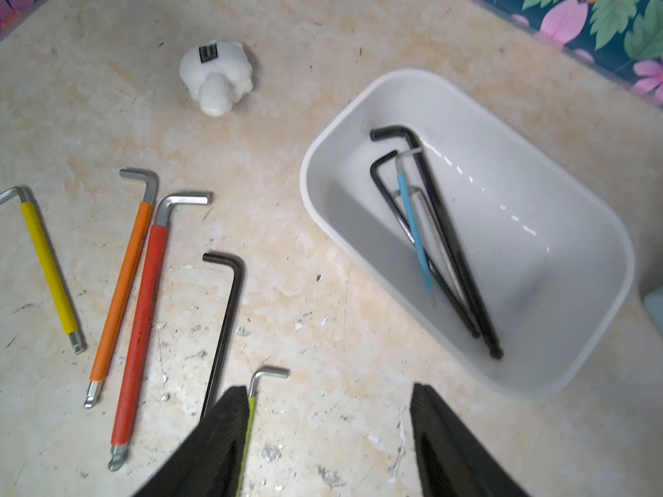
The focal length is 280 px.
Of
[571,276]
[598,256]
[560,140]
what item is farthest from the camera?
[560,140]

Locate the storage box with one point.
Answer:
(556, 258)

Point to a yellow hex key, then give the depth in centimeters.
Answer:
(49, 267), 25.3 centimeters

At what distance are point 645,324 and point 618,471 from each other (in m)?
0.122

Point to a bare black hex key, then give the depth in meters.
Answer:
[228,319], 0.256 meters

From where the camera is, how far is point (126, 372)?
235 millimetres

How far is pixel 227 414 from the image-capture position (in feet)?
0.254

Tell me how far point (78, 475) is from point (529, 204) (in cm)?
44.9

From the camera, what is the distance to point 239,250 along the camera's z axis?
27.0 cm

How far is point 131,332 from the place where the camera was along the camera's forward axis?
25.1 cm

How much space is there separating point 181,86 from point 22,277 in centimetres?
24.2

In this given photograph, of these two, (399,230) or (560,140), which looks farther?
(560,140)

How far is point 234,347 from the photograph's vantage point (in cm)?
25.3

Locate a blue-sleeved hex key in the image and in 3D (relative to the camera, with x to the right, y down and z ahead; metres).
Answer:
(414, 227), at (0.077, -0.018, 0.267)

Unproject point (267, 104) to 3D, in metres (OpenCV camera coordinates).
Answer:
(-0.070, -0.147, 0.298)

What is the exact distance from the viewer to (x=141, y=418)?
23.8 cm

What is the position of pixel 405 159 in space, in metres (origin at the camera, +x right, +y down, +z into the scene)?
(0.074, -0.086, 0.291)

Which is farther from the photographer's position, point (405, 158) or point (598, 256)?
point (405, 158)

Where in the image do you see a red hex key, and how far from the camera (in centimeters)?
[139, 335], 24.1 centimeters

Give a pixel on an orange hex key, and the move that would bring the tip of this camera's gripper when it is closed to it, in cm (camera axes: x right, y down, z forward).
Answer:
(122,292), offset (-19.1, -1.1, 15.5)

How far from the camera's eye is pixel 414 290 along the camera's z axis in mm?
264

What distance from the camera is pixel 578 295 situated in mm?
248

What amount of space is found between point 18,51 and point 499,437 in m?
0.635
